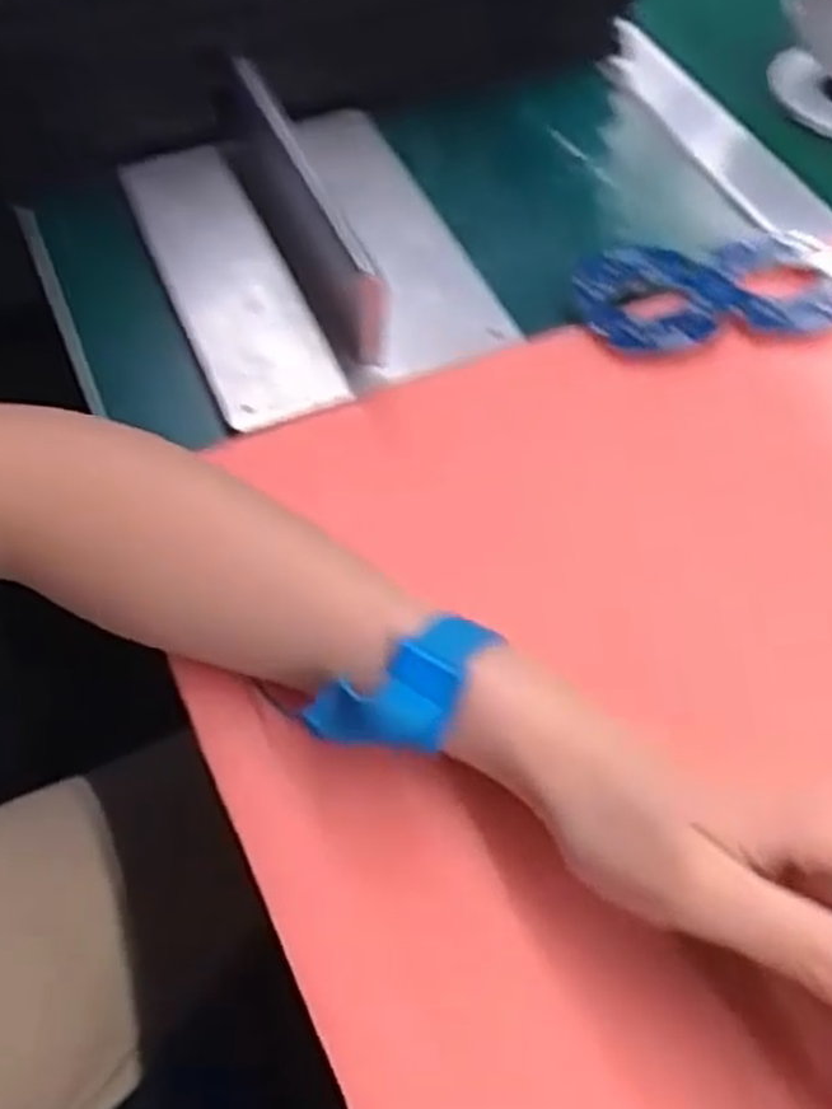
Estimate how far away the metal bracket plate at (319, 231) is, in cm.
47.2
